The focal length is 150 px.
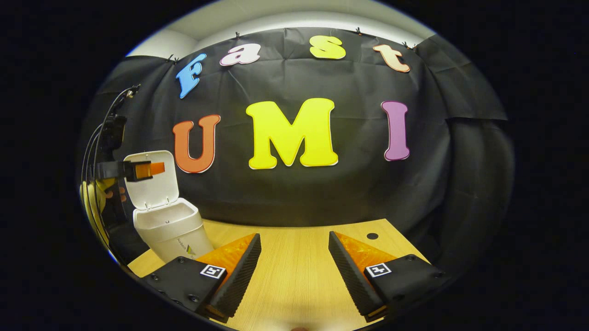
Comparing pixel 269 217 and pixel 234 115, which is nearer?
pixel 234 115

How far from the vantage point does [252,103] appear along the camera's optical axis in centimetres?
58.9

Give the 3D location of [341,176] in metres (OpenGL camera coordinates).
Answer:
(0.203, -0.034, -0.640)

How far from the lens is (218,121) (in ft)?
2.017

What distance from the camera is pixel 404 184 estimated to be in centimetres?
65.2

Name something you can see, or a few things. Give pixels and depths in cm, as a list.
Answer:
- bare wooden table [294,276]: 41.1 cm

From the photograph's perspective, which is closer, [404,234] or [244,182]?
[244,182]

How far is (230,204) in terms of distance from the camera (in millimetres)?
689

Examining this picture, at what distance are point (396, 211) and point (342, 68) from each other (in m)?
0.952

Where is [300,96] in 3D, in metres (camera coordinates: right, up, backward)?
(0.019, 0.370, -0.578)

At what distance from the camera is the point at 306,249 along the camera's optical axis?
583 mm

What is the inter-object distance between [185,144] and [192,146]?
0.056m

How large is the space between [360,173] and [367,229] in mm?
376

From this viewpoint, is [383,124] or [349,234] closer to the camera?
[383,124]

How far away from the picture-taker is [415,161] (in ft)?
2.010

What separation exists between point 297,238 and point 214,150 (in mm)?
651

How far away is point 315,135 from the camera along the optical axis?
0.605 m

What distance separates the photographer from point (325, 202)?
27.19 inches
